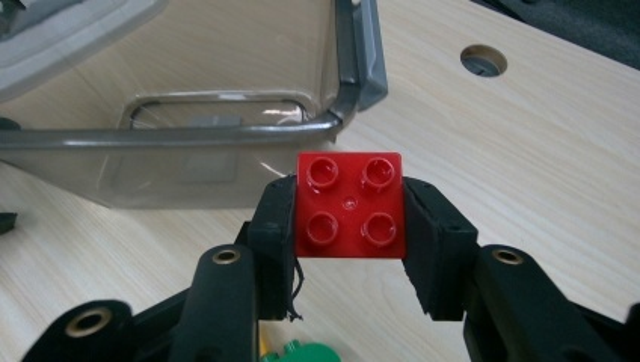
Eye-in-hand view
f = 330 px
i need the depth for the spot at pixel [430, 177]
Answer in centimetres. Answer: roughly 28.9 cm
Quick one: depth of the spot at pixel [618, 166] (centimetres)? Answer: roughly 29.4 cm
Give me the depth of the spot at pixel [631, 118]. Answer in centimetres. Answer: roughly 31.9 cm
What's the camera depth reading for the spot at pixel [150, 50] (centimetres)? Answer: roughly 29.4 cm
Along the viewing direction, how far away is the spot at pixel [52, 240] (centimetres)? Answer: roughly 26.8 cm
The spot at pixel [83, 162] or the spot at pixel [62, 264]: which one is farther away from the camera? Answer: the spot at pixel [62, 264]
